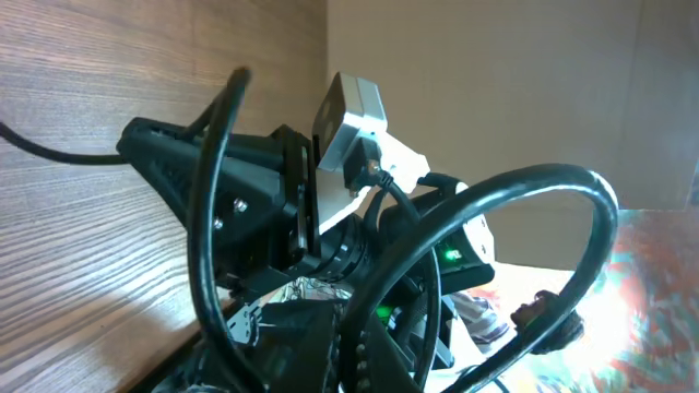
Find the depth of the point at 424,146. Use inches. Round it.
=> Close to 34 inches.
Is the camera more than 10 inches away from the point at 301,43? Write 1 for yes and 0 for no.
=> 1
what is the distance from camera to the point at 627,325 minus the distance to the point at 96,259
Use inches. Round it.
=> That's about 64 inches.
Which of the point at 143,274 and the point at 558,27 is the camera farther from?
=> The point at 558,27, by depth.
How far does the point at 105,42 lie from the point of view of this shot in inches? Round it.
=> Looks like 14 inches.
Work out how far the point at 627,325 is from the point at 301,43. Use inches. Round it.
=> Around 92 inches.
